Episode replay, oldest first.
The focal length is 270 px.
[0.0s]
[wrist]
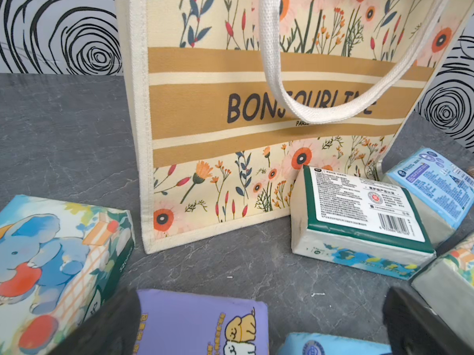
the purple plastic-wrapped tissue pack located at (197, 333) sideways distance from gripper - 4.2 centimetres left
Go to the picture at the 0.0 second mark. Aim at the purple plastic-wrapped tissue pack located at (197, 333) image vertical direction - down
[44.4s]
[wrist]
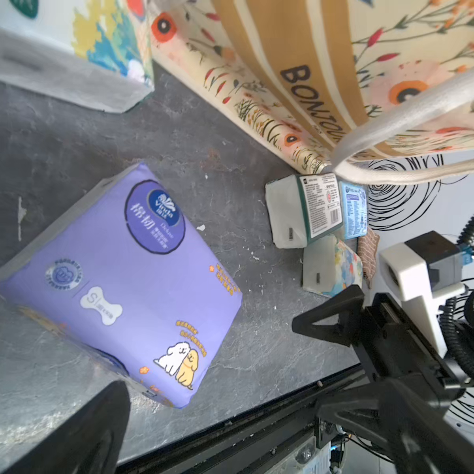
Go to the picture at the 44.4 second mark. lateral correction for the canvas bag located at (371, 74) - 9.0 centimetres right
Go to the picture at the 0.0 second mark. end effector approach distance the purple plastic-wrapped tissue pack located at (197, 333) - 4.0 centimetres
